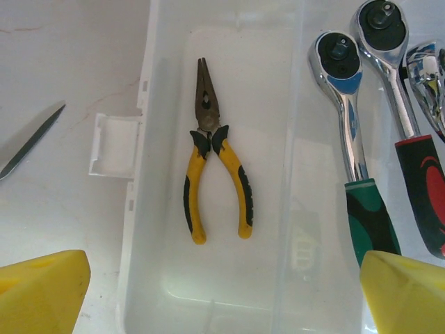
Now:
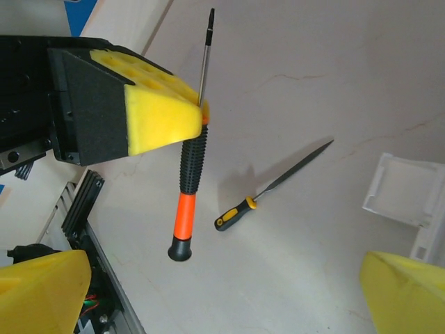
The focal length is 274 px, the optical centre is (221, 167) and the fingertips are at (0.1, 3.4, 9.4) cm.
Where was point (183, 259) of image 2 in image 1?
out of view
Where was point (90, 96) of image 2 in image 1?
out of view
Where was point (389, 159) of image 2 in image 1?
[104, 119]
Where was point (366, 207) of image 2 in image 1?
[92, 173]
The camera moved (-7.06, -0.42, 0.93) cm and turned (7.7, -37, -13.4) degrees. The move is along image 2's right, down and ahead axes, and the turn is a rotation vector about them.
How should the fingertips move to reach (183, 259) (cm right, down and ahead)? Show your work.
In image 1: out of view, so can't triangulate
Depth by eye: about 17.4 cm
Right of the camera = (x - centre x) * depth / focal length = (183 - 221) * 17.4 / 274 = -2.4 cm
Down from the camera = (y - centre y) * depth / focal length = (259 - 167) * 17.4 / 274 = 5.8 cm
Offset = (right, down, depth) - fingertips = (-2.4, 5.8, 17.4) - (0.1, 3.4, 9.4) = (-2.5, 2.4, 8.0) cm
If I closed now, would that point be between the fingertips? no
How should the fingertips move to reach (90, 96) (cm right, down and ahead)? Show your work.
In image 1: out of view, so can't triangulate
Depth by eye: about 12.9 cm
Right of the camera = (x - centre x) * depth / focal length = (90 - 221) * 12.9 / 274 = -6.2 cm
Down from the camera = (y - centre y) * depth / focal length = (96 - 167) * 12.9 / 274 = -3.3 cm
Offset = (right, down, depth) - fingertips = (-6.2, -3.3, 12.9) - (0.1, 3.4, 9.4) = (-6.3, -6.7, 3.5) cm
If I closed now, would that point be between the fingertips? no
